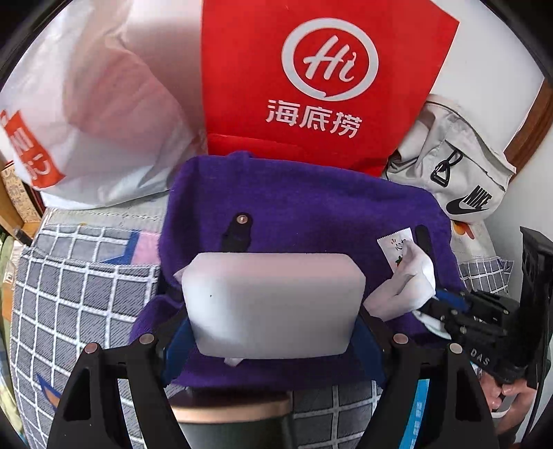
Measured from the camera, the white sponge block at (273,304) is 8.6 cm away.
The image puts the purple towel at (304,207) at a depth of 23.4 cm.
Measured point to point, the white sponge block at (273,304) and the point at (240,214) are 14.3 cm apart.
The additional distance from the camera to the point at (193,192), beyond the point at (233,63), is 6.2 cm.
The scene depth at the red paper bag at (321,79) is 14.6 cm.
